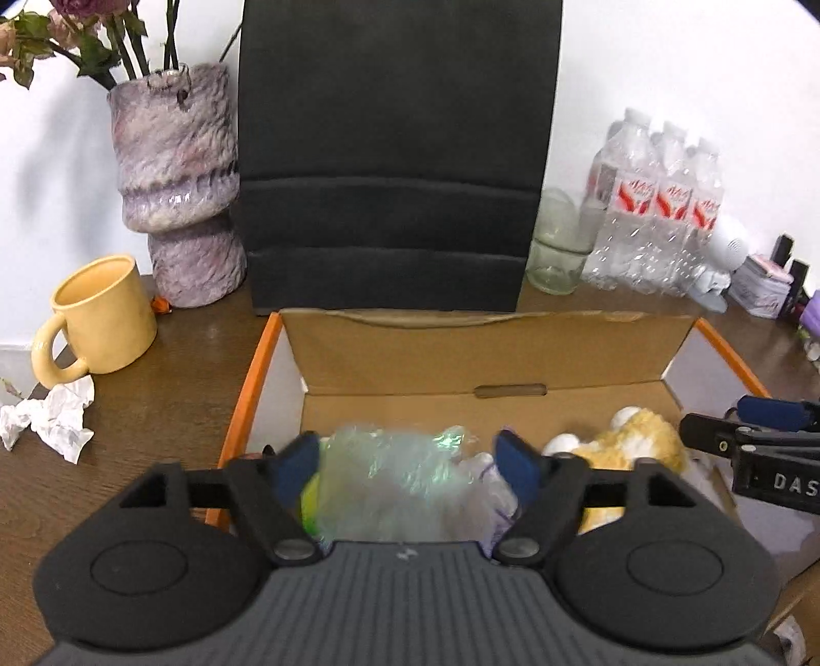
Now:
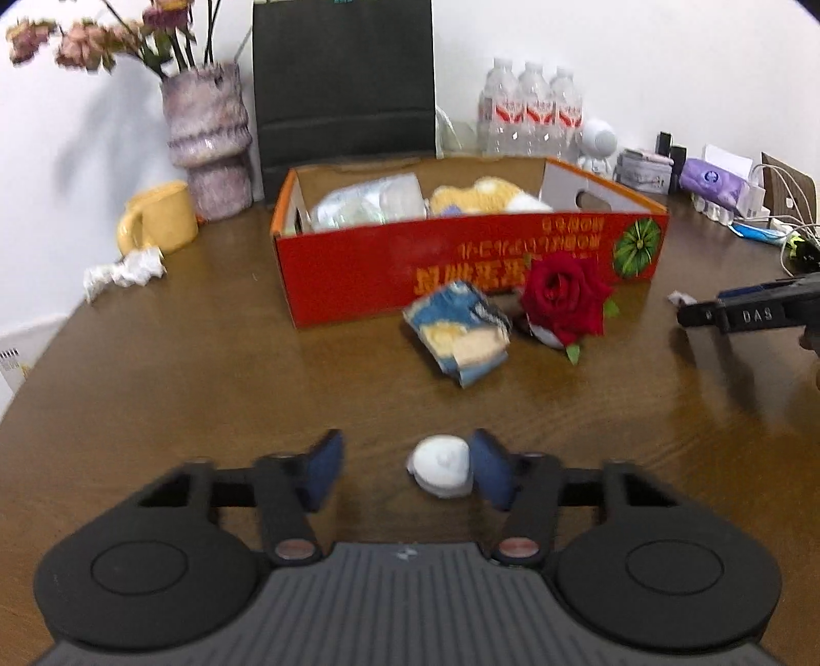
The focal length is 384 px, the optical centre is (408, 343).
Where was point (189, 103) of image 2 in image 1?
[135, 136]
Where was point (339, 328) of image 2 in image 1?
out of view
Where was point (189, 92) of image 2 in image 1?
[136, 118]
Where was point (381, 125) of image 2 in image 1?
[448, 204]
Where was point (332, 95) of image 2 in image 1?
[371, 139]
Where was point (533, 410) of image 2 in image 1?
out of view
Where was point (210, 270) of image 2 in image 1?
[143, 471]
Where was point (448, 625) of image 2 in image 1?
on the gripper
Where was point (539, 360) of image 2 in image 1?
out of view
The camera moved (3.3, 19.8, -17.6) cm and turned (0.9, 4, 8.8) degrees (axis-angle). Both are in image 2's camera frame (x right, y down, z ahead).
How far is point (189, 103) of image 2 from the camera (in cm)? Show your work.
Match in image 1: (135, 136)
Lens distortion: too large to triangulate
Depth ≈ 39.2 cm
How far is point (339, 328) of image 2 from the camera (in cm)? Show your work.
Match in image 1: out of view, so can't triangulate
Depth ≈ 26.7 cm
